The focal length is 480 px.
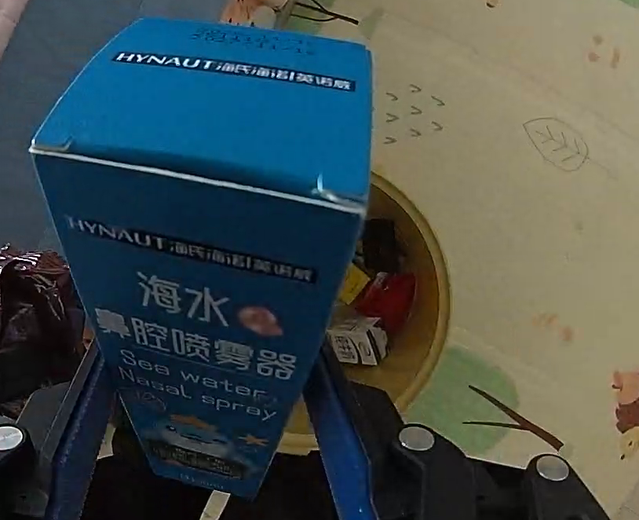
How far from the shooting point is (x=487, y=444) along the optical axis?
0.68 metres

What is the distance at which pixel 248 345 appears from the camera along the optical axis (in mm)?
84

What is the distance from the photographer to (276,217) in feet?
0.20

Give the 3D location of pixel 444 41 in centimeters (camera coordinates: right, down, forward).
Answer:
(20.5, -32.1, 66.5)

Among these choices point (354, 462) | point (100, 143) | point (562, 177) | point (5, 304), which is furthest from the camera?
point (562, 177)

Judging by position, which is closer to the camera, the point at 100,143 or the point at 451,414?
the point at 100,143

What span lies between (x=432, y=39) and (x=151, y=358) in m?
0.71

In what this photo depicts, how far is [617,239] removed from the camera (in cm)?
63.5

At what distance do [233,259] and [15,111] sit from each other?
13.74 inches

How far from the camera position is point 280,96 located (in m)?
0.07

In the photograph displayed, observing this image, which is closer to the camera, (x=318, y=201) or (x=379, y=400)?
(x=318, y=201)

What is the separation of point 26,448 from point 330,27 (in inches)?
29.27

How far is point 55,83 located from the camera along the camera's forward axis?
33.4 cm

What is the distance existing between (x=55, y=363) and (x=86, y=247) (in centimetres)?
10.2

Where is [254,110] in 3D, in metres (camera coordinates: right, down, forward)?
(-0.009, -0.021, 0.065)

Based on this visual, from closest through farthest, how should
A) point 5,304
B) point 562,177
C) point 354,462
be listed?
point 354,462 → point 5,304 → point 562,177

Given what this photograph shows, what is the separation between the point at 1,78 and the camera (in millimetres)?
281

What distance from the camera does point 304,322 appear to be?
7.7 centimetres

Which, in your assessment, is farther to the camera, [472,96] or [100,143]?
[472,96]

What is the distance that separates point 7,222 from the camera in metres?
0.36

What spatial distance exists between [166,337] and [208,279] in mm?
21

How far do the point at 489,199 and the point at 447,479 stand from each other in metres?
0.65

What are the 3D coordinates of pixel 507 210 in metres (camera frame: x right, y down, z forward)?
(0.277, -0.065, 0.662)
